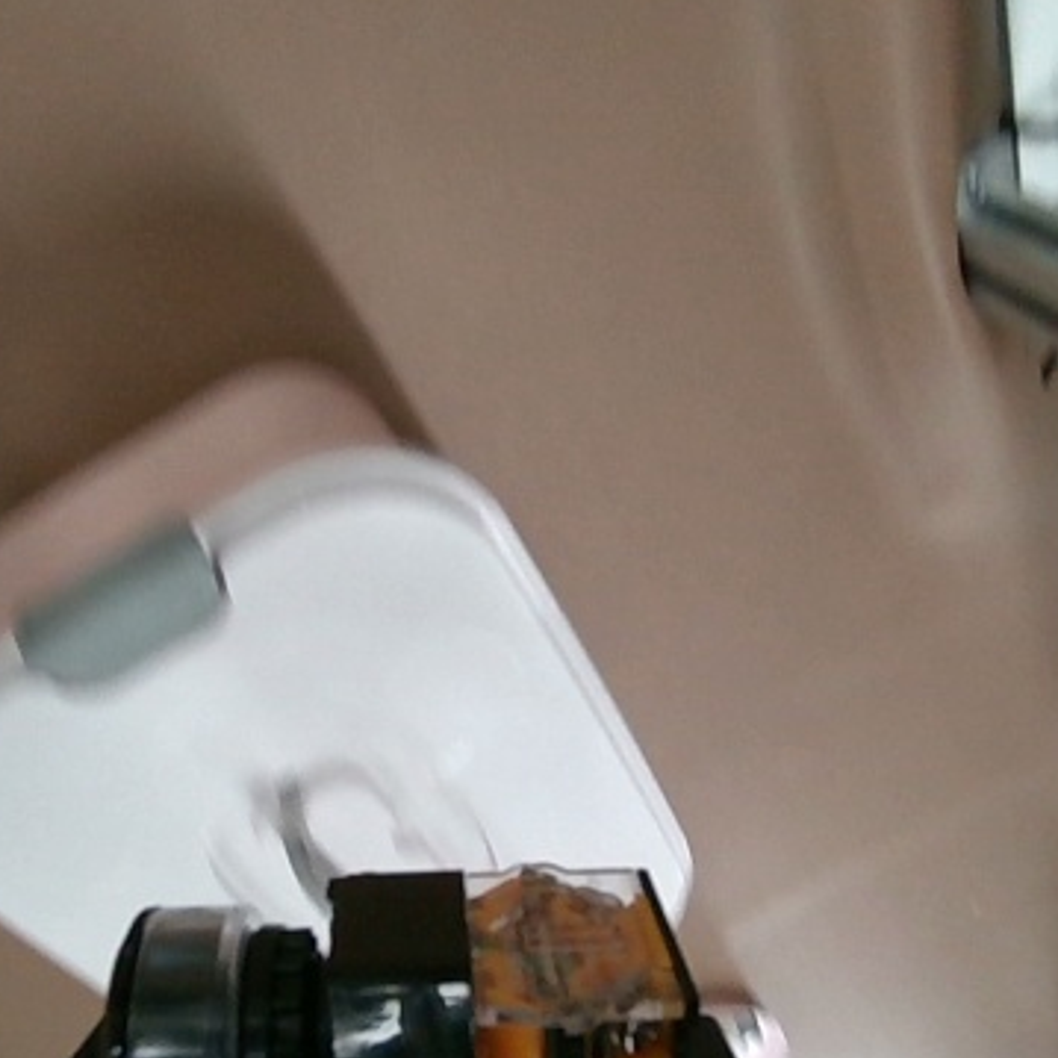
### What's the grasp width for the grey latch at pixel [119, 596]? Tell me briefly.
1.3 inches

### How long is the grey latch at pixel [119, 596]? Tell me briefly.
It's about 2.7 inches long.

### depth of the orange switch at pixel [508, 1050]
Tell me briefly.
5.0 inches.

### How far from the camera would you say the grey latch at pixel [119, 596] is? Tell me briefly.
I'd estimate 13.9 inches.

